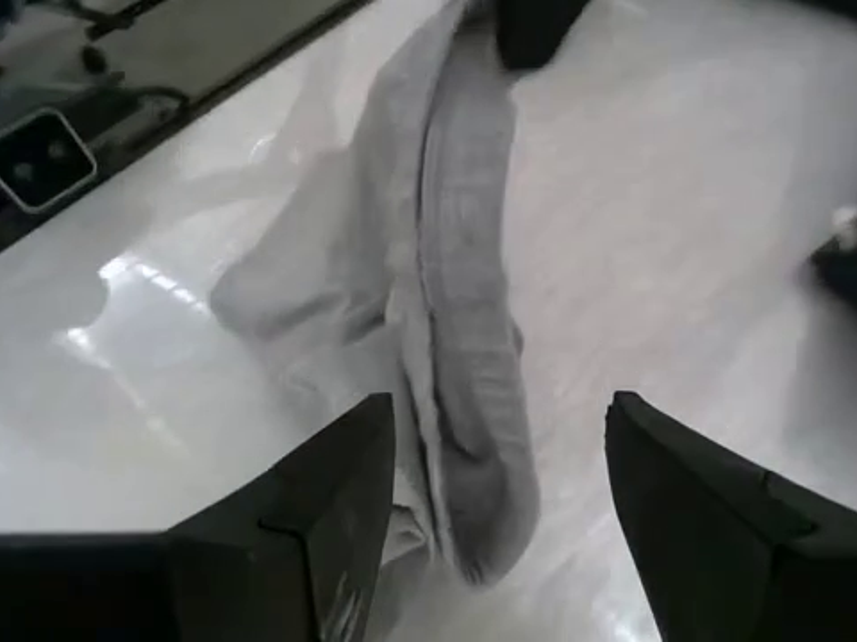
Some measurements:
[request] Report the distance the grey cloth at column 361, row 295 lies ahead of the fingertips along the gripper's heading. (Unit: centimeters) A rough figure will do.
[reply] 13 cm
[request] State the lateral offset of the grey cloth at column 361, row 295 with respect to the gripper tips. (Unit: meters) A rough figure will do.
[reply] left 0.04 m
